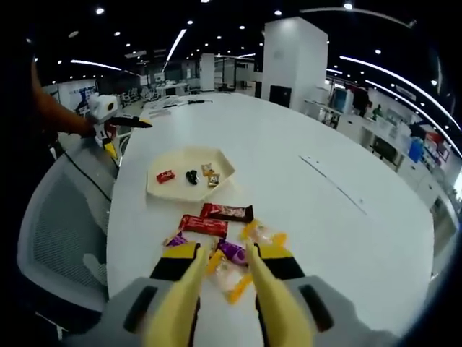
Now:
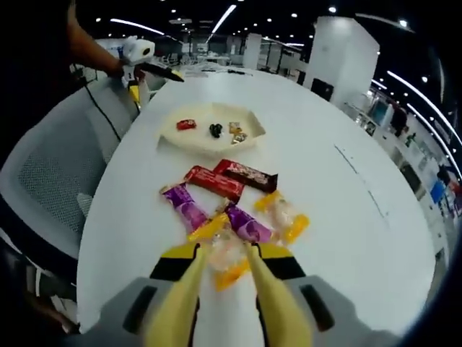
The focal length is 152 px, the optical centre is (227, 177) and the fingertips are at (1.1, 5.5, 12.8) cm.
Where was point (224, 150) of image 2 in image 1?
[204, 197]
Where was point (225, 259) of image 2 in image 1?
[228, 281]
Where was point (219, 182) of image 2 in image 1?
[207, 225]
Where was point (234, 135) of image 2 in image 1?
[209, 177]
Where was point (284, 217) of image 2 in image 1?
[265, 239]
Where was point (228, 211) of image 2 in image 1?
[220, 246]
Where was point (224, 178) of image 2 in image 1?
[210, 220]
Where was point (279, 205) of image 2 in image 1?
[259, 231]
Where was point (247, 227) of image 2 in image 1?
[238, 255]
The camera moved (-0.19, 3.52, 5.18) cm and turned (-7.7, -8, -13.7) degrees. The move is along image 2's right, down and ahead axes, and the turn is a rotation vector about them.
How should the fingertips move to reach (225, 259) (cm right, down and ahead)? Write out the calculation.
Match in image 1: (228, 281)
Lens distortion: too large to triangulate
Estimated depth ≈ 13.7 cm
Right of the camera ≈ -0.2 cm
Down from the camera ≈ 8.2 cm
Offset = (right, down, depth) - fingertips = (-0.2, 8.2, 13.7) - (1.1, 5.5, 12.8) = (-1.3, 2.7, 0.9) cm
Between the fingers? no
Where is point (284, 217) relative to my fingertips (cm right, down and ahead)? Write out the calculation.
Match in image 1: (265, 239)
Lens distortion: too large to triangulate
Estimated depth ≈ 18.2 cm
Right of the camera ≈ 7.4 cm
Down from the camera ≈ 5.1 cm
Offset = (right, down, depth) - fingertips = (7.4, 5.1, 18.2) - (1.1, 5.5, 12.8) = (6.3, -0.4, 5.4) cm
Between the fingers? no
